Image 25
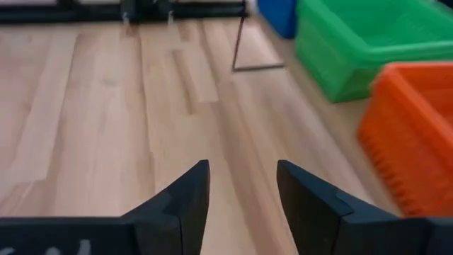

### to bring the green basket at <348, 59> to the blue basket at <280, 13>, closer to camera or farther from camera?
Farther

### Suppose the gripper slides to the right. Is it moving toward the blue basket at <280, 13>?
Yes

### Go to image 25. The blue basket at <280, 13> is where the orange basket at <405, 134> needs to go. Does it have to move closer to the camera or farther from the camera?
Farther

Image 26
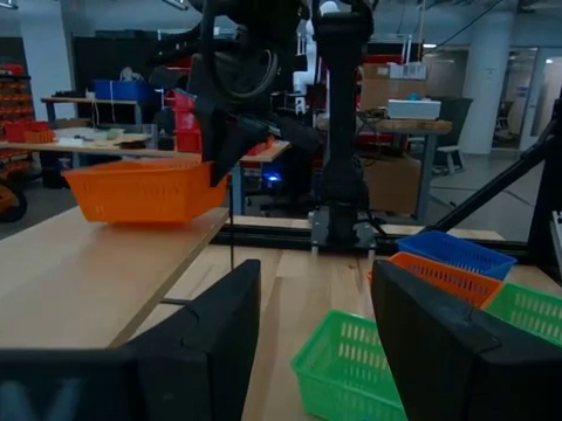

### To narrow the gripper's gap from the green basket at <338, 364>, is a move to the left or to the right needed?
Right

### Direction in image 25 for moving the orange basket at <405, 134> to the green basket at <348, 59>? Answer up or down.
Up

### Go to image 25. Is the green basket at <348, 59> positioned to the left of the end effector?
No

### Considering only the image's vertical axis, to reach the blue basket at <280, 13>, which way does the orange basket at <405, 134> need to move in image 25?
Up

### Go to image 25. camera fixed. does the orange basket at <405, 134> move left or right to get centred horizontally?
Left

